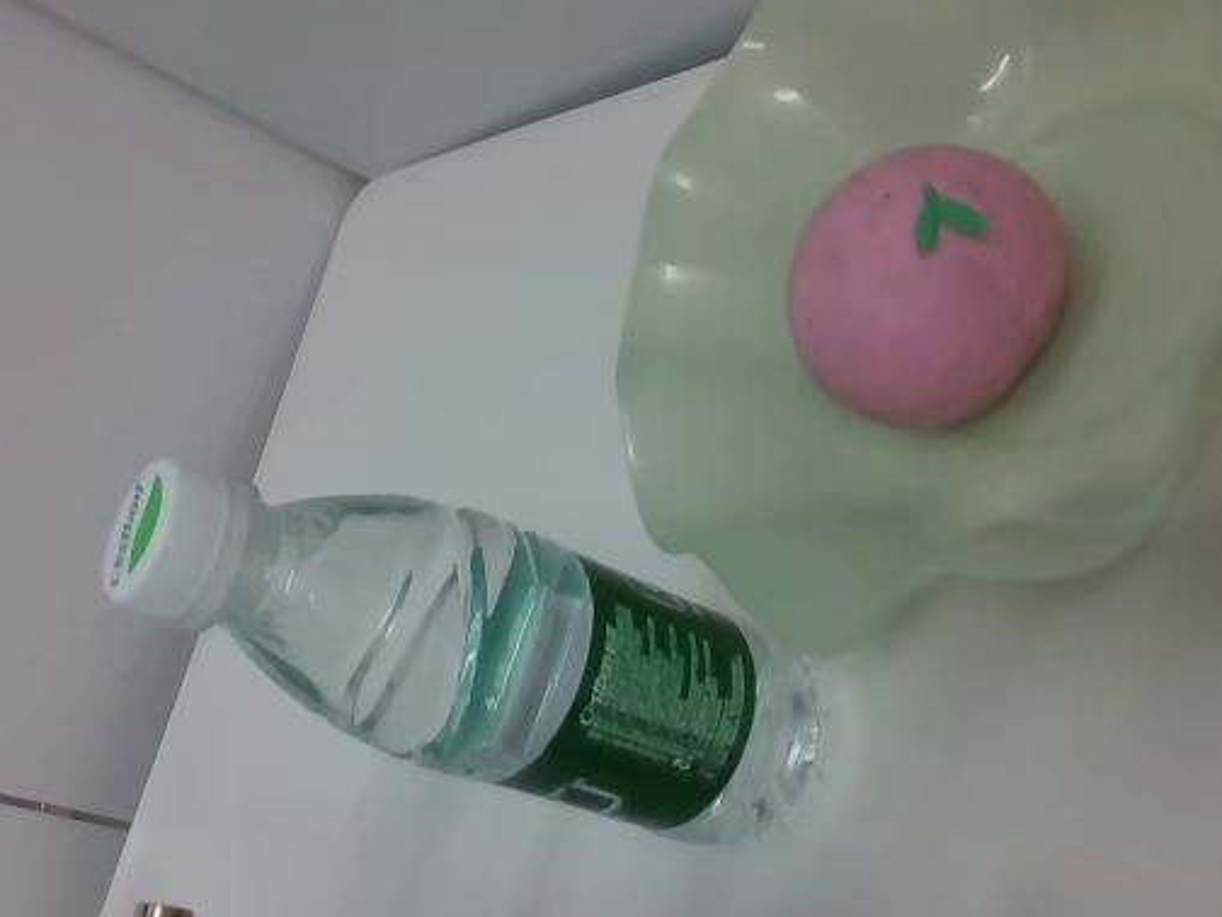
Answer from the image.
The physical width of the bottle comes out to 5.7cm.
In real life, the bottle is about 18.0cm long.
The bottle at (x=449, y=636) and the pale green fruit plate at (x=1194, y=127) are 21.1cm apart.
